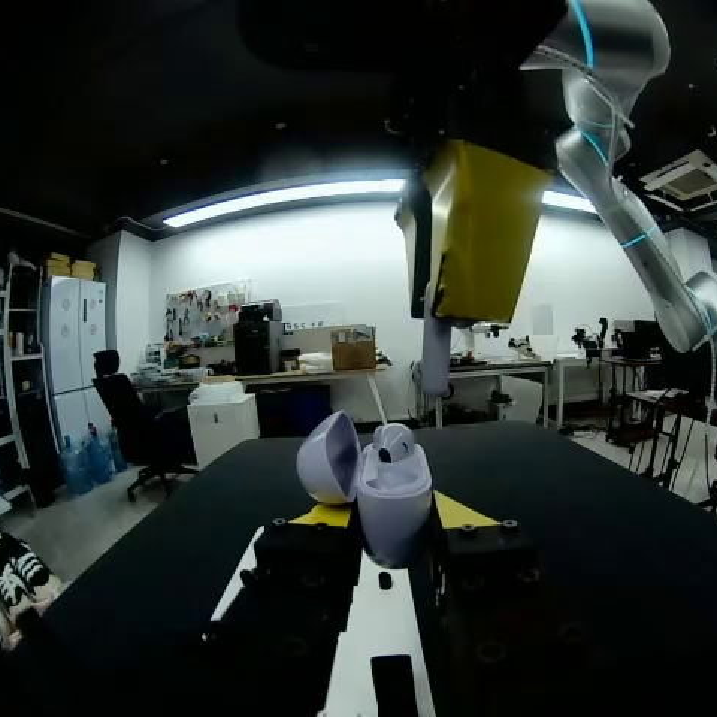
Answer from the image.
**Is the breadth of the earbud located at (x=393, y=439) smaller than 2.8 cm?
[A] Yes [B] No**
A

